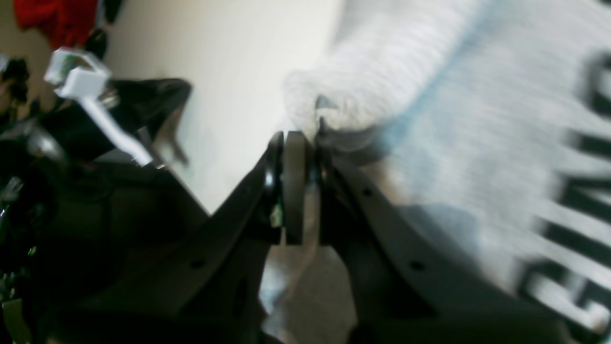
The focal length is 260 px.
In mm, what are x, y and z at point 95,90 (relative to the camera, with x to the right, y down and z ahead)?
(-204, -79, 251)

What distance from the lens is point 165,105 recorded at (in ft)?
1.057

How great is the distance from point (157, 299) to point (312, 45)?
21.1 cm

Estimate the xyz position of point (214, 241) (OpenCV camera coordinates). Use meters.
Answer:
(-0.023, 0.017, 0.066)

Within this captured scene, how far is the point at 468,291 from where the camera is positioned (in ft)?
0.168

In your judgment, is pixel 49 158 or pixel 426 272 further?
pixel 49 158

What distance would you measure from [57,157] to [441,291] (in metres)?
0.353

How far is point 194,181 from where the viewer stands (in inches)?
13.36

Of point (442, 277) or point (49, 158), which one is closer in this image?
point (442, 277)

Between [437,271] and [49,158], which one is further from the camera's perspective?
[49,158]

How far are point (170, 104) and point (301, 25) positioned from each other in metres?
0.202

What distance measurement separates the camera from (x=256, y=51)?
268mm

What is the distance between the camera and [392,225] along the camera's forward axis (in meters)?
0.070

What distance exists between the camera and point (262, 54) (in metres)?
0.260

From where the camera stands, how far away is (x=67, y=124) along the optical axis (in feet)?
0.871

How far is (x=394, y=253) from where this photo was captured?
0.060m
